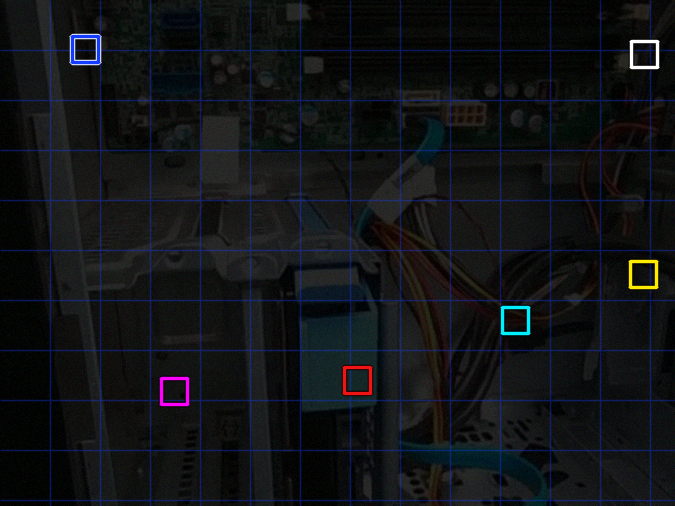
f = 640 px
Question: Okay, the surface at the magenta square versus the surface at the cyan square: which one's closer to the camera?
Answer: surface at the cyan square

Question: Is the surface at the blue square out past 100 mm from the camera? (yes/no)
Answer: Yes

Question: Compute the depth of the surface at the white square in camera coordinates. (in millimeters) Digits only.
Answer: 304

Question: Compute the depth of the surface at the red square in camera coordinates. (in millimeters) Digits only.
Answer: 169

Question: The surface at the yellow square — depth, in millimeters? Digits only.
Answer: 285

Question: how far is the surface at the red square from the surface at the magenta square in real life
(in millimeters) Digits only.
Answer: 180

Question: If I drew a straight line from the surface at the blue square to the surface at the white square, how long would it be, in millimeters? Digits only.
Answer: 251

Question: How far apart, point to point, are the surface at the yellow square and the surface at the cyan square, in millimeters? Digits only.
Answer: 73

